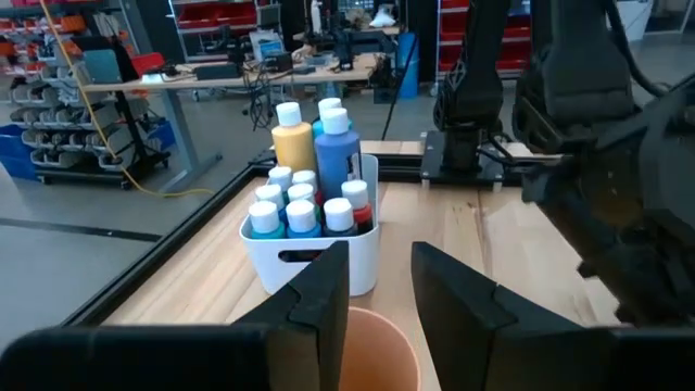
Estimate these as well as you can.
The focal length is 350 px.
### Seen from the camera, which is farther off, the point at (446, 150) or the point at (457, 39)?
the point at (457, 39)

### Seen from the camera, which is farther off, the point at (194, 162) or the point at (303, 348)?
the point at (194, 162)

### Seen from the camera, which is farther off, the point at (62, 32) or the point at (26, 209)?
the point at (26, 209)

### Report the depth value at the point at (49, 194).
2.62 m

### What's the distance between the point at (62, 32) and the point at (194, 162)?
1.10 m

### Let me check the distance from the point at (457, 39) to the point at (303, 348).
4.59 m

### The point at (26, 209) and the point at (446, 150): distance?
3.10 m

